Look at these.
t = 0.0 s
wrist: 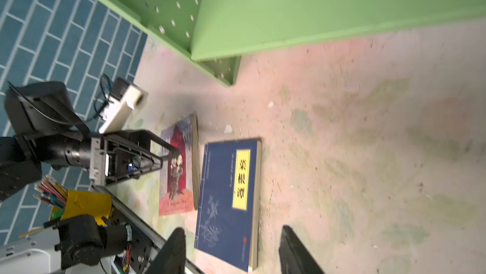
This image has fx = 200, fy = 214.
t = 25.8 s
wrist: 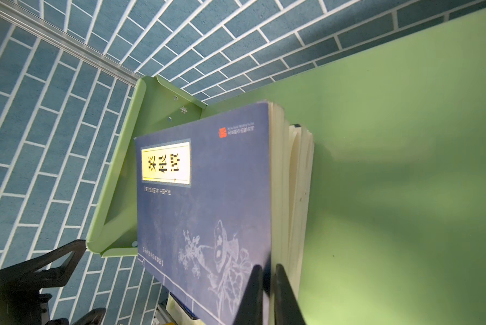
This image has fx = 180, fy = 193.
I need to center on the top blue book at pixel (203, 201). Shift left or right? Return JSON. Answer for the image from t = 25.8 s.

{"answer": "left"}

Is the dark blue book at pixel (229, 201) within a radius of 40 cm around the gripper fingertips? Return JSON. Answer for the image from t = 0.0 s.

{"answer": true}

